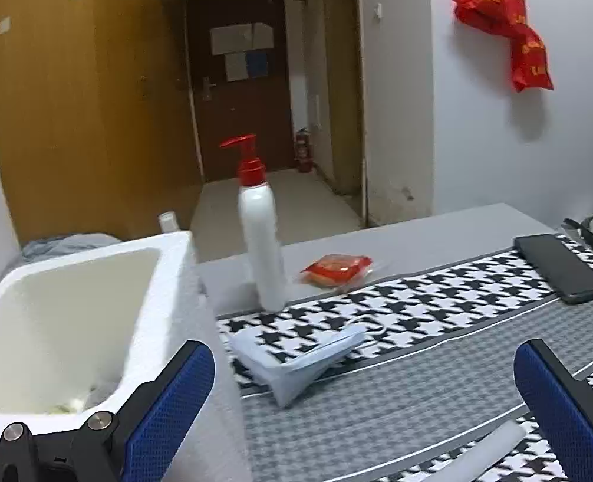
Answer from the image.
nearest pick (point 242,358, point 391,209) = point 242,358
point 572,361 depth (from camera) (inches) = 10
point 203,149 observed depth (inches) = 149
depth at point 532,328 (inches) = 13
